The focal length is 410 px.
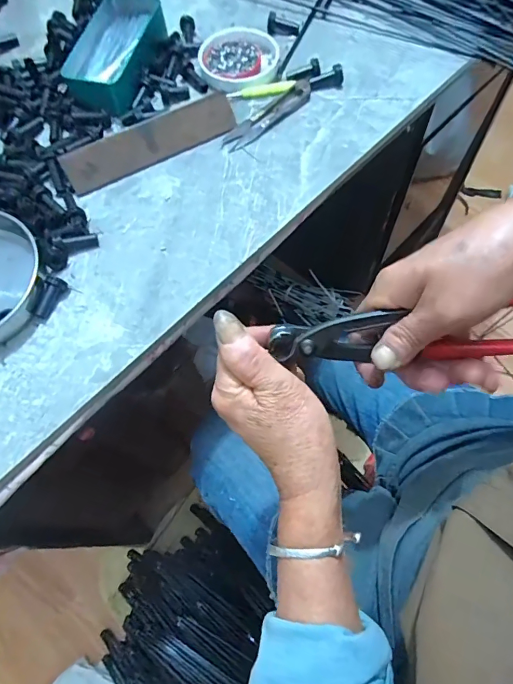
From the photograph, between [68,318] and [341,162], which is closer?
[68,318]

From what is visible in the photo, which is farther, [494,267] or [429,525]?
[429,525]

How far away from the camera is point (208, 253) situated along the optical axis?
404 mm

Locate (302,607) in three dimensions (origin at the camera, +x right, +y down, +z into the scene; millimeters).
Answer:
(27, 156, 227)

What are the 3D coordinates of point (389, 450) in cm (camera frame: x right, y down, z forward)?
(17.8, 14.5, 52.6)

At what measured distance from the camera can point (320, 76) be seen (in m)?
0.492

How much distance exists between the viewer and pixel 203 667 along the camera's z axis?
0.703 metres

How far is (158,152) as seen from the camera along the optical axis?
46.2 cm

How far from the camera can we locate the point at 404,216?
5.017ft

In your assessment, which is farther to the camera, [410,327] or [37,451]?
[37,451]

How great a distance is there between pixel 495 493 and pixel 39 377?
1.179 ft

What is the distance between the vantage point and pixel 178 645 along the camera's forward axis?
2.375ft

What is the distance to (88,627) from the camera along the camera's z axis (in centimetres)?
94.2

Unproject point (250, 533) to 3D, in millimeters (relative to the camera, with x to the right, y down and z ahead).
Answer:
(-6, 224, 461)

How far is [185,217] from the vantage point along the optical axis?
0.428m

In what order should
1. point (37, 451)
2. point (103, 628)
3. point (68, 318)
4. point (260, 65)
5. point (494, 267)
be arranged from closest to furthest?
point (494, 267) → point (37, 451) → point (68, 318) → point (260, 65) → point (103, 628)

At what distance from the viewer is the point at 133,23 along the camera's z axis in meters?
0.549

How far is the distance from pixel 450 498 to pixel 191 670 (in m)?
0.661

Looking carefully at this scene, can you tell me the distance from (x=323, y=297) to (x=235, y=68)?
74.4cm

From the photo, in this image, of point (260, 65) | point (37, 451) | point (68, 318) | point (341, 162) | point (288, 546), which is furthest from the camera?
point (260, 65)

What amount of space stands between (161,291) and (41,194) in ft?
0.538

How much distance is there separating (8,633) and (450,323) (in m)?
1.256

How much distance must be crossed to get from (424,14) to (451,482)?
554 millimetres
